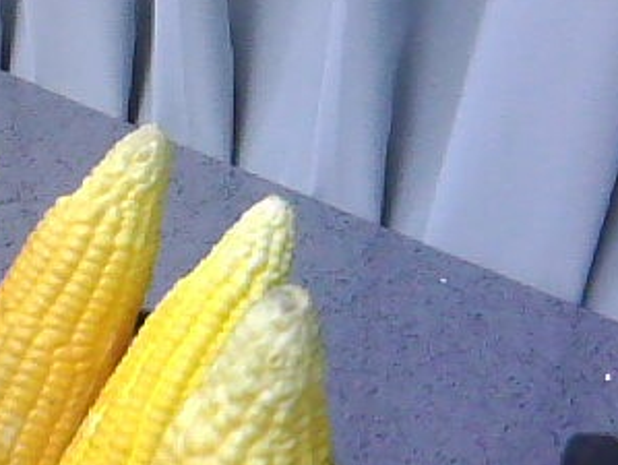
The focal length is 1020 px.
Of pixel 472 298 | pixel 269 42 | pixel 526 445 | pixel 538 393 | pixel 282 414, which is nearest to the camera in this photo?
pixel 282 414

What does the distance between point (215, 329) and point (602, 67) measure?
12.27 inches

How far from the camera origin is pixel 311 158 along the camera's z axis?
2.211 feet

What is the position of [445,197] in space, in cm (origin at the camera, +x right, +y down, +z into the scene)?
(8.2, -2.1, 62.0)

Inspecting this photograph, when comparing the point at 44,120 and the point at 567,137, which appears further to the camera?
the point at 44,120

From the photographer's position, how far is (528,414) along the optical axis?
1.708ft

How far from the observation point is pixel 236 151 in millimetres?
707

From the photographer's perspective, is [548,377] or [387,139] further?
[387,139]

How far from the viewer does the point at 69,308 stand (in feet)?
0.97

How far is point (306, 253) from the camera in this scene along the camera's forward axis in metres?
0.62

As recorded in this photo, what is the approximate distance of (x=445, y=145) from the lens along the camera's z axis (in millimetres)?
613

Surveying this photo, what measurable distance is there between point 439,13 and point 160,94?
0.22 m

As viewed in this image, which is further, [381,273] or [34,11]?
[34,11]

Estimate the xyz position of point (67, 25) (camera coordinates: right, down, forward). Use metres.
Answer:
(-0.173, -0.148, 0.733)

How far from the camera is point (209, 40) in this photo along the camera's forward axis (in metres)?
0.66

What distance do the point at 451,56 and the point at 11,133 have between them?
0.32m

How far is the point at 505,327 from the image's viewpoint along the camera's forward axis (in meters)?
0.58

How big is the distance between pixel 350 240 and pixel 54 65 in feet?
0.91

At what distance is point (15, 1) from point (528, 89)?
1.372ft

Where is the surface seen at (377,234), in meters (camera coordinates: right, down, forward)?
(0.043, 0.002, 0.647)

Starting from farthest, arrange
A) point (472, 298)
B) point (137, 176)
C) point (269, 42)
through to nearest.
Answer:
point (269, 42) > point (472, 298) > point (137, 176)

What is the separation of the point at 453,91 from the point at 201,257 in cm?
17.6

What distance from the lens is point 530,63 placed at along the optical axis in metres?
0.54
